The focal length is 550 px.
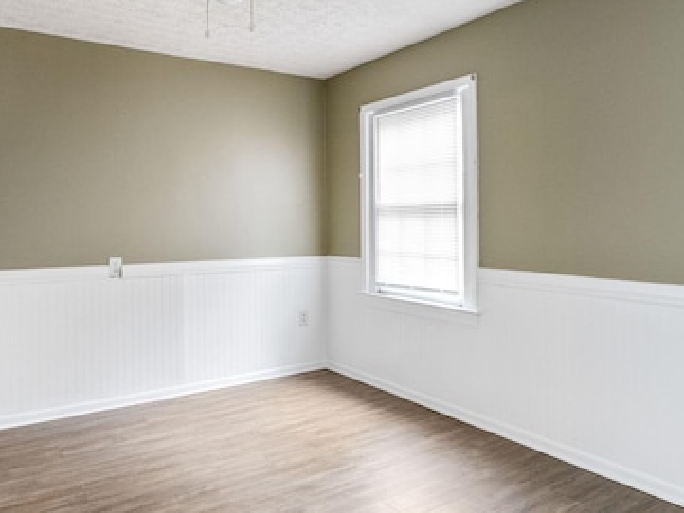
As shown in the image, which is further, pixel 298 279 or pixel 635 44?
pixel 298 279

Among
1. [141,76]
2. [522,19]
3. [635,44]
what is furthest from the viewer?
[141,76]

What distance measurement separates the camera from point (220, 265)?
4.63 meters

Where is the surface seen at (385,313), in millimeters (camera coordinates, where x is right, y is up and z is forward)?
(350, -451, 4568)

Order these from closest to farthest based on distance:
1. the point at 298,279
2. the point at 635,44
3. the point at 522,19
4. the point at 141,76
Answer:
the point at 635,44 < the point at 522,19 < the point at 141,76 < the point at 298,279

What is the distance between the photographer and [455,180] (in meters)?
3.95

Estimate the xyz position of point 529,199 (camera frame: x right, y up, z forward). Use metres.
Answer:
(1.15, 0.36, 3.42)

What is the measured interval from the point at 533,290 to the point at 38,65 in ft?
12.0

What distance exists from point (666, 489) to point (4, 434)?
12.8 ft

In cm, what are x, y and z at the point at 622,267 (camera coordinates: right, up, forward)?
(147, -5, 297)

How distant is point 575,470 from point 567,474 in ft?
0.24

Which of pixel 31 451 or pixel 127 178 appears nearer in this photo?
pixel 31 451

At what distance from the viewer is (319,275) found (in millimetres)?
5224

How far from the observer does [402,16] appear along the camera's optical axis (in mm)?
3556

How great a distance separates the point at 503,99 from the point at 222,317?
2.77 meters

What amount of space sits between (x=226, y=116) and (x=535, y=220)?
8.74ft

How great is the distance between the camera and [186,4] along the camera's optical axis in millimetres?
3283

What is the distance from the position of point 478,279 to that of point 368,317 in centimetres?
128

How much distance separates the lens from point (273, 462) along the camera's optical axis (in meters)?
3.27

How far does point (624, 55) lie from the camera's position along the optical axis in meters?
2.89

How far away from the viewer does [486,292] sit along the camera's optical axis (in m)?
3.69

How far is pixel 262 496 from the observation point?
9.46 ft
